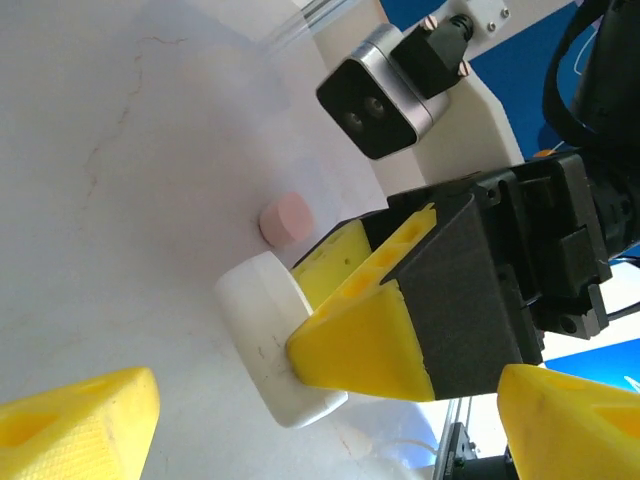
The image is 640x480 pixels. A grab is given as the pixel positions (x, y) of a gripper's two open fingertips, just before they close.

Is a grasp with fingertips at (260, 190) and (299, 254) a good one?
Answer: Yes

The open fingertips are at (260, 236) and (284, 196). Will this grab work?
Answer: Yes

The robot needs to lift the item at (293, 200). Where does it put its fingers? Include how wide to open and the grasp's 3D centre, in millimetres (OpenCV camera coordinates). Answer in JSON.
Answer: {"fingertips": [[262, 192], [298, 254]], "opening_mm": 62, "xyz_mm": [-35, -14, 344]}

